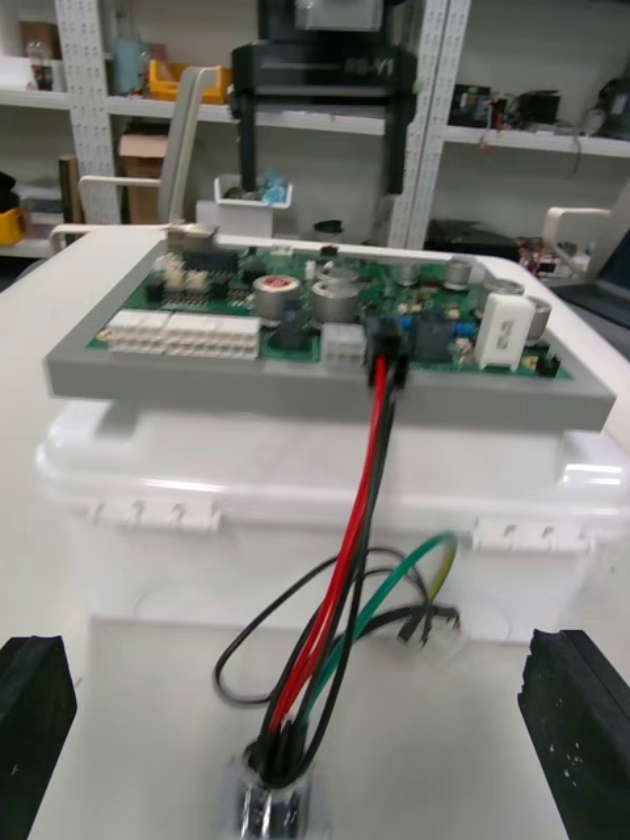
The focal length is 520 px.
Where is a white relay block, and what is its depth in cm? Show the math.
Position in the image: (504, 331)
Edges: (495, 366), (513, 296)
Size in the image = √((513 - 495)² + (366 - 296)²) = 72 px
Actual size ≈ 2.4 cm
Distance from the camera = focal length × actual size / size in the image = 520 × 2.4 / 72 = 17.3 cm
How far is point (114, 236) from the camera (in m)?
0.837
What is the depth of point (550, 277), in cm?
253.5
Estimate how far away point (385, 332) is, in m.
0.172
